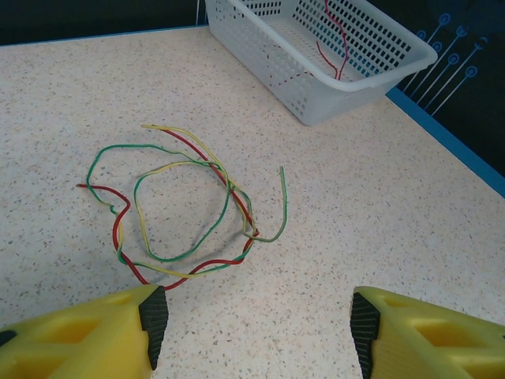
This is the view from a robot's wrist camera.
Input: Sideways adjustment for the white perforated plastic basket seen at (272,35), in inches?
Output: 0.7 right
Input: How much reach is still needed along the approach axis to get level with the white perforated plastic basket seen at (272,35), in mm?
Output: 364
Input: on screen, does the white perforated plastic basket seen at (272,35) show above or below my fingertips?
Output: above
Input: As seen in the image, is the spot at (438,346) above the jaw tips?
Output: no
